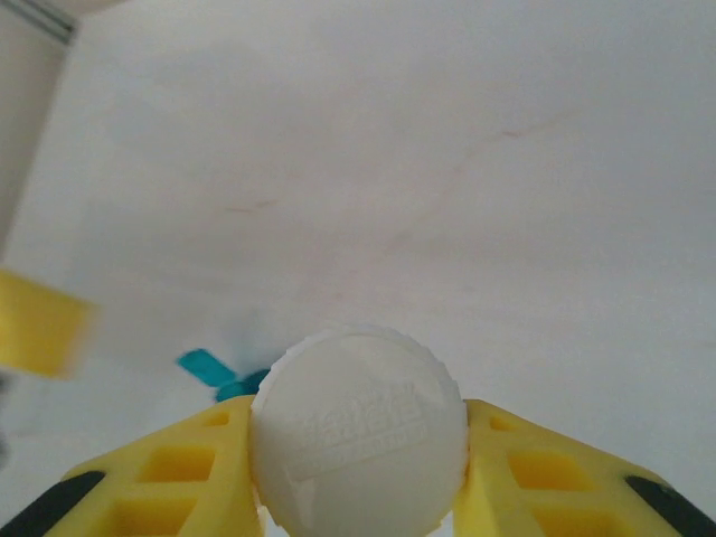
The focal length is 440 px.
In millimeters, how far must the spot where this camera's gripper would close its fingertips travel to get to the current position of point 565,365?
188

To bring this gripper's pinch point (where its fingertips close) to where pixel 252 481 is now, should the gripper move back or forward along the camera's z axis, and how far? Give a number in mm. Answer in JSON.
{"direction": "back", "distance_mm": 32}

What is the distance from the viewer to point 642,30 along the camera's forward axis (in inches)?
10.28

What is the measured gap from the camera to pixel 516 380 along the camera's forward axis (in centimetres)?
25.1

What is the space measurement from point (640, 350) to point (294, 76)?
34.4cm

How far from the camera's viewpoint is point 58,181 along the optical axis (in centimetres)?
57.2

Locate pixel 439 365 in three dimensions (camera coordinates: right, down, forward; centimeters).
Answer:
(1.6, 1.9, 8.6)

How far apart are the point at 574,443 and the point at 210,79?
19.17 inches

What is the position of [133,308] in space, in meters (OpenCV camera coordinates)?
(-0.221, 0.040, 0.436)

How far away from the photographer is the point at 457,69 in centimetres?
31.7

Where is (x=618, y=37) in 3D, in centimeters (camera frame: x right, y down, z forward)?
(16.1, -14.2, 26.7)

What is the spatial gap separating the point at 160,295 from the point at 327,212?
0.637ft

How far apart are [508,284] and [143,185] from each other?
39.8 centimetres

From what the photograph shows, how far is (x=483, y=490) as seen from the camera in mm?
61

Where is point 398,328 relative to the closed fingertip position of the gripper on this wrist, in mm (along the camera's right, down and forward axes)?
(27, 6, 200)

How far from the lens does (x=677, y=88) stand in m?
0.24

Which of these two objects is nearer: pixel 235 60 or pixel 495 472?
pixel 495 472

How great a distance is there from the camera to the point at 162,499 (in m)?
0.06

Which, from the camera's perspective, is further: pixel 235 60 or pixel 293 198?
pixel 235 60

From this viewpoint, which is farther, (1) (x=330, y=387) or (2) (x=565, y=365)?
(2) (x=565, y=365)

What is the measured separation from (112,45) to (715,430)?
731 mm

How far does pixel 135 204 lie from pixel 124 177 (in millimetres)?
48

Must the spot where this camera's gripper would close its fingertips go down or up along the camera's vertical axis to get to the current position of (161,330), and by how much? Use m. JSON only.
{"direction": "down", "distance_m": 0.024}

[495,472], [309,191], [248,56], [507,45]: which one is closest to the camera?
[495,472]

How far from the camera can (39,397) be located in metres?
0.48

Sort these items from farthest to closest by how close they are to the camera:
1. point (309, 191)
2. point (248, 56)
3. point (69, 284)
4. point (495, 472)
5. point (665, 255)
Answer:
point (69, 284) > point (248, 56) > point (309, 191) > point (665, 255) > point (495, 472)

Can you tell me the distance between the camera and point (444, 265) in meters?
0.29
